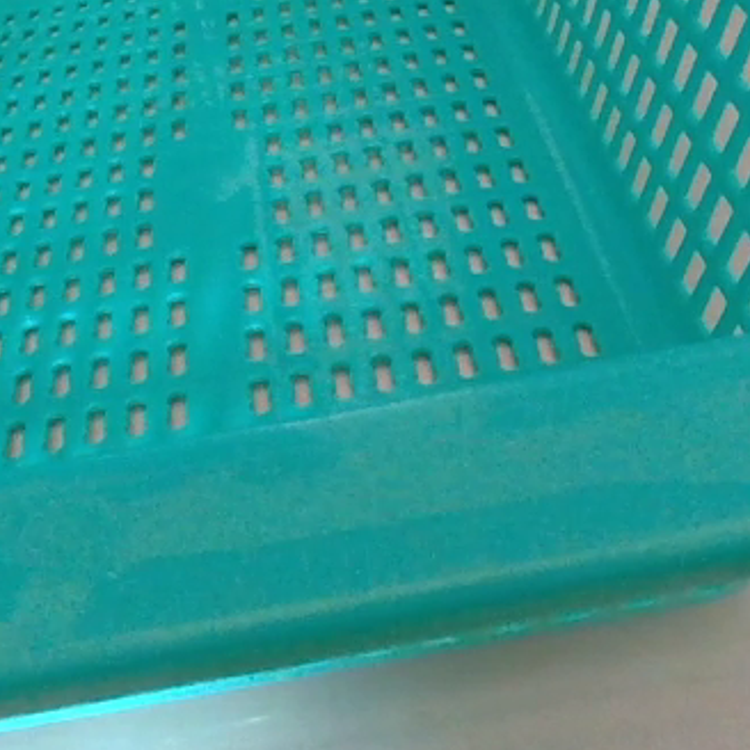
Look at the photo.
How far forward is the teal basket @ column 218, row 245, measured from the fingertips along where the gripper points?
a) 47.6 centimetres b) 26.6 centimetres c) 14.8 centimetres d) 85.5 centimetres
c) 14.8 centimetres
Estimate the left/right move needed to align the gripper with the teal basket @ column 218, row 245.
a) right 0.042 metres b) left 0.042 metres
b) left 0.042 metres
